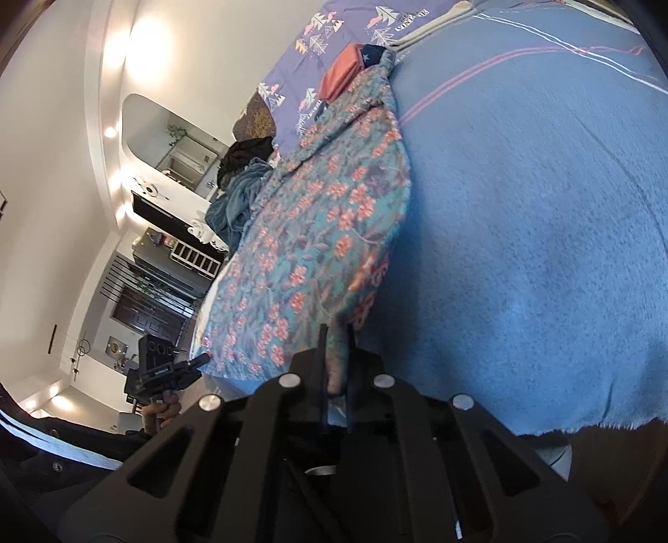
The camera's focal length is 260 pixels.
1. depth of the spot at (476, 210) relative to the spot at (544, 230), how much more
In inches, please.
1.2 in
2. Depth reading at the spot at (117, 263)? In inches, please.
150.2 in
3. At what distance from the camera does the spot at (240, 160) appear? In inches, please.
55.8 in
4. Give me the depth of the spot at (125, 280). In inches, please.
154.1 in
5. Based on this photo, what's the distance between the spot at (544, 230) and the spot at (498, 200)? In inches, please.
1.1 in
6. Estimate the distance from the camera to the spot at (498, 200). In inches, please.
3.9 in
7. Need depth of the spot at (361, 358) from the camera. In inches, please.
3.7 in
